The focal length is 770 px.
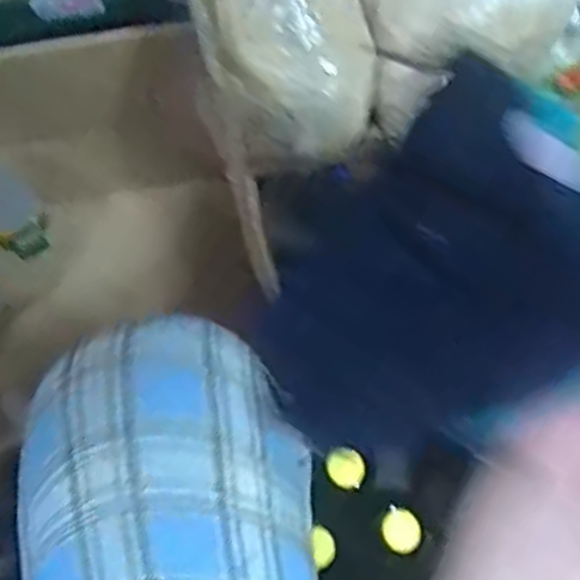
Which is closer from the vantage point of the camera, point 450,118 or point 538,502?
point 538,502

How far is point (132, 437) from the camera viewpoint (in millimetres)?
300

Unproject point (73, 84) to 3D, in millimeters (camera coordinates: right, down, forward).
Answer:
(-198, -188, 707)

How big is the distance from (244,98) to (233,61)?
2.1 centimetres

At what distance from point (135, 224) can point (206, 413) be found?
0.575 meters

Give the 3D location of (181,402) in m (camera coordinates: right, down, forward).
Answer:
(-0.043, 0.045, 0.310)

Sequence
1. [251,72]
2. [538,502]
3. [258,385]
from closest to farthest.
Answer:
1. [538,502]
2. [258,385]
3. [251,72]

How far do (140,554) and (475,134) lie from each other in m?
0.207

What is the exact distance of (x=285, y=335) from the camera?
0.366 metres

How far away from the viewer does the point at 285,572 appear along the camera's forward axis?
1.045 ft

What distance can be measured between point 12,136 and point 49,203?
0.098m

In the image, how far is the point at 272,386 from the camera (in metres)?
0.346

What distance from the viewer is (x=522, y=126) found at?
0.264 metres

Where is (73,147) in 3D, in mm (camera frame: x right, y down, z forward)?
(-216, -142, 772)

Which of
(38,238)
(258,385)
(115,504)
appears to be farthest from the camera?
(38,238)

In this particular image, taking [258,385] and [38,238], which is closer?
[258,385]

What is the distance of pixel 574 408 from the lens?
0.255 m

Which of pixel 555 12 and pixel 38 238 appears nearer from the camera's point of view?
pixel 555 12

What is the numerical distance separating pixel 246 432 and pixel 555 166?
0.524 ft

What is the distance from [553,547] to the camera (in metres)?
0.251

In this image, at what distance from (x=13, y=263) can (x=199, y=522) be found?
1.979 ft

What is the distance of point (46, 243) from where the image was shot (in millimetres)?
811

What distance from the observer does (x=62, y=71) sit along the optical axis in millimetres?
689
